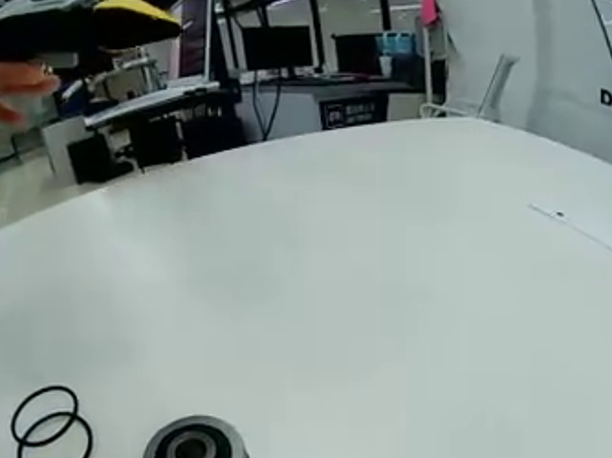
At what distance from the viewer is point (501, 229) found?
0.35 meters

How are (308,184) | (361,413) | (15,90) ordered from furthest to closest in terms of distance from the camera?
(308,184) > (15,90) > (361,413)

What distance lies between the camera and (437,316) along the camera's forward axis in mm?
233

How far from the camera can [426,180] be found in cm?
48.0

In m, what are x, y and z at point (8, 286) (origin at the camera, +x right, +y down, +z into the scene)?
(-0.281, 0.042, 0.290)

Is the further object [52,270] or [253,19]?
[253,19]

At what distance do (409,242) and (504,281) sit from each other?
88mm

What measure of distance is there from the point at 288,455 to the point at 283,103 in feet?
7.38

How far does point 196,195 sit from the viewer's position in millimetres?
458

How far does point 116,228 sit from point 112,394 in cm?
25.2

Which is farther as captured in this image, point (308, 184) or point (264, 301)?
point (308, 184)

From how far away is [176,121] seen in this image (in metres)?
3.38

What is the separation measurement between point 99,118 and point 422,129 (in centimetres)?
64.7

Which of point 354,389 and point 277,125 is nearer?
point 354,389

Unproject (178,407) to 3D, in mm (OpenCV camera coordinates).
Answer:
(-61, 87, 168)

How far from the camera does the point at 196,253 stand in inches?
12.48

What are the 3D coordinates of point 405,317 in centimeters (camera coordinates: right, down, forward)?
(6.3, 5.1, 23.2)

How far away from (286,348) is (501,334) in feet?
0.44

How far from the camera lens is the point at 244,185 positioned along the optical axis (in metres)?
0.47

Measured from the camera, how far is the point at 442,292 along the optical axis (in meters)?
0.26

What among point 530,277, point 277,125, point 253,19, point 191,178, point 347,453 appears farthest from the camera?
point 253,19

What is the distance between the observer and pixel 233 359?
200 mm

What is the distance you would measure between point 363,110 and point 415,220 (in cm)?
207.2
